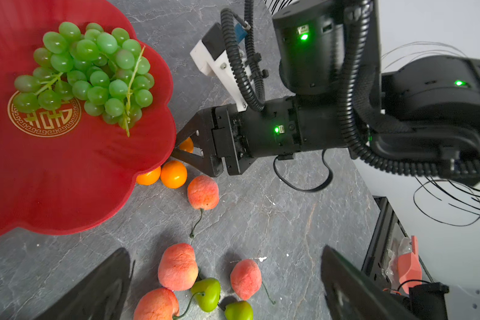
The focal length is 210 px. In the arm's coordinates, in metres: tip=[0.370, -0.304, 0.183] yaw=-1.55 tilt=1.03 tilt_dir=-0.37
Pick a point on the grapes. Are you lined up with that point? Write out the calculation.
Grapes: at (87, 73)
Going straight down, the gripper lands at: (139, 251)
Gap right in the image ≈ -0.091 m
Gap up in the image ≈ 0.167 m
Image right, in the arm's axes = (cos(yaw), sin(yaw)) = (cos(-1.55), sin(-1.55)) = (0.021, -1.000)
Image up, in the arm's axes = (-sin(yaw), cos(yaw)) = (1.000, 0.021)
Move = gap right × image right + gap up × image up = -0.091 × (0.021, -1.000) + 0.167 × (1.000, 0.021) = (0.165, 0.095) m
New position = tip + move = (0.370, -0.304) + (0.165, 0.095) = (0.535, -0.209) m
Distance to move = √(0.165² + 0.095²) = 0.190 m
Lined up (within 0.02 m)? 0.190 ≥ 0.02, so no
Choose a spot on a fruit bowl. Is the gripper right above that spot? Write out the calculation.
Fruit bowl: at (45, 194)
Going straight down, the gripper lands at: (139, 251)
Gap right in the image ≈ -0.092 m
Gap up in the image ≈ 0.045 m
Image right, in the arm's axes = (cos(yaw), sin(yaw)) = (cos(-1.55), sin(-1.55)) = (0.021, -1.000)
Image up, in the arm's axes = (-sin(yaw), cos(yaw)) = (1.000, 0.021)
Move = gap right × image right + gap up × image up = -0.092 × (0.021, -1.000) + 0.045 × (1.000, 0.021) = (0.043, 0.093) m
New position = tip + move = (0.370, -0.304) + (0.043, 0.093) = (0.413, -0.211) m
Distance to move = √(0.043² + 0.093²) = 0.102 m
Lined up (within 0.02 m)? 0.102 ≥ 0.02, so no
